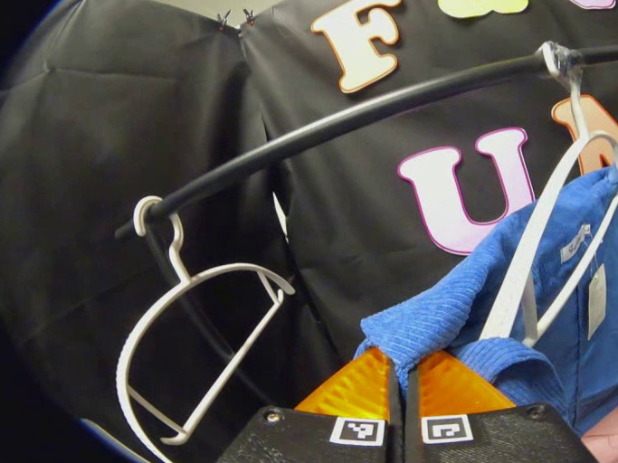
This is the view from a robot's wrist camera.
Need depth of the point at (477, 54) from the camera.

~45.3 cm

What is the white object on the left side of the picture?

It is an empty white clothes hanger.

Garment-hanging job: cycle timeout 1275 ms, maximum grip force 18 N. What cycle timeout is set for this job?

The cycle timeout is set to 1275 ms.

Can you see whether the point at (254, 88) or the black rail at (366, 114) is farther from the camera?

the point at (254, 88)

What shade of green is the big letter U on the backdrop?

It's not green; it's white with a pink-purple border.

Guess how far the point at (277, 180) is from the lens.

~77.9 cm

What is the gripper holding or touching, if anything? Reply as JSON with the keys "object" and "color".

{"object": "garment", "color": "blue"}

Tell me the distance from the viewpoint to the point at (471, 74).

~14.2 cm

